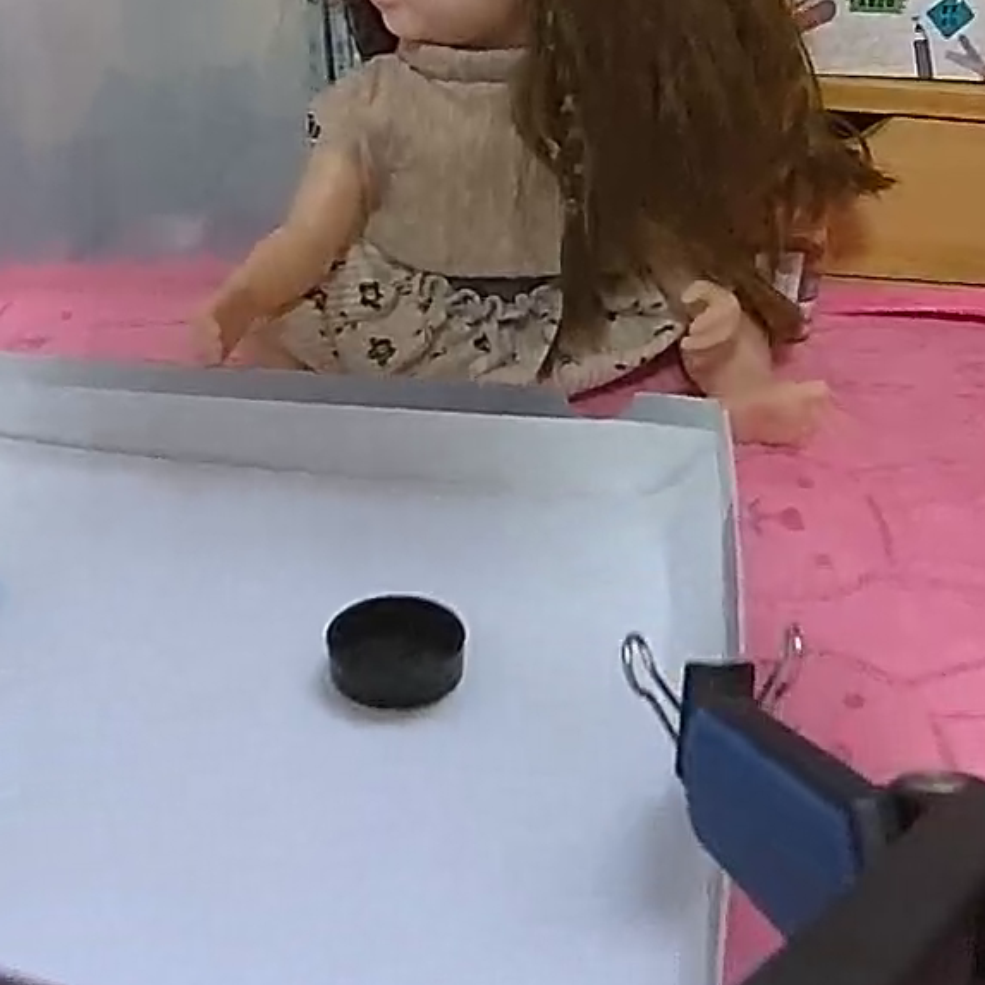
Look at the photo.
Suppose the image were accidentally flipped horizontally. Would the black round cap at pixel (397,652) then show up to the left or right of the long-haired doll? Right
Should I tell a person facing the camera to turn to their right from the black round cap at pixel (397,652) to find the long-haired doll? No
